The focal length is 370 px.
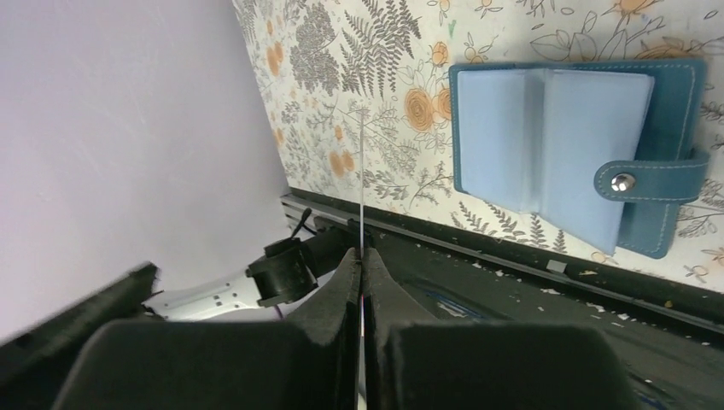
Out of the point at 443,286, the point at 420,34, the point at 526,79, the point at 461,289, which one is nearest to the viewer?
the point at 526,79

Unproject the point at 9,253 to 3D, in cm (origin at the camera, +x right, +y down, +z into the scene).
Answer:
(-60.8, 7.5, 62.5)

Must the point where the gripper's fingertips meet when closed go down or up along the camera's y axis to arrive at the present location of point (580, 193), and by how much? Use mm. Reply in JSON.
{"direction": "up", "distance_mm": 27}

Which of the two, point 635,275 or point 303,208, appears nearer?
point 635,275

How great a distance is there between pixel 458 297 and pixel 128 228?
2.116ft

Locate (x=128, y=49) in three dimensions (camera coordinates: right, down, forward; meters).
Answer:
(-0.434, -0.293, 0.669)

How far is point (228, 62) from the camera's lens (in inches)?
29.79

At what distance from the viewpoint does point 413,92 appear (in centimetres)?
33.5

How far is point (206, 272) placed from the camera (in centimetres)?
79.5

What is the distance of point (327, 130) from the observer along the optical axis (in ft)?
1.691

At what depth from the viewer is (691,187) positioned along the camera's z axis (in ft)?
0.548

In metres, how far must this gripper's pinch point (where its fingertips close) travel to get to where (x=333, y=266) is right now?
0.426

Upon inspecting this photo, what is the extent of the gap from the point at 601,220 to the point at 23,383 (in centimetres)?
33.3

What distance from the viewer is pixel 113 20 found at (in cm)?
65.2

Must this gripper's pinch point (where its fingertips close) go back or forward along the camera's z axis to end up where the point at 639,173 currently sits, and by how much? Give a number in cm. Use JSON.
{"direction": "forward", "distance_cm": 2.1}

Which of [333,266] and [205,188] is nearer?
[333,266]

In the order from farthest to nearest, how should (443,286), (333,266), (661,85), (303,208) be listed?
(303,208)
(333,266)
(443,286)
(661,85)

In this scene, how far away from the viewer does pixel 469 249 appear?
0.354m

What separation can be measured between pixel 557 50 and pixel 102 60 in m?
0.749

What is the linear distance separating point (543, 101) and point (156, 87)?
2.351ft

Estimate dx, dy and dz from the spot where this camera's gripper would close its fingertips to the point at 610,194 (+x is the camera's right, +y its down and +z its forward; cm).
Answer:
(12.3, -2.6, 3.3)

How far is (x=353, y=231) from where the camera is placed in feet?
1.823

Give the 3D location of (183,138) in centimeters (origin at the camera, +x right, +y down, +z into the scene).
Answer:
(-36.5, -14.1, 73.6)

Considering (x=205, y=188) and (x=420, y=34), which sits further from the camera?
(x=205, y=188)

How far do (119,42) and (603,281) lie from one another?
2.667ft

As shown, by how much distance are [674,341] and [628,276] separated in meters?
0.042

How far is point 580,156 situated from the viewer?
206mm
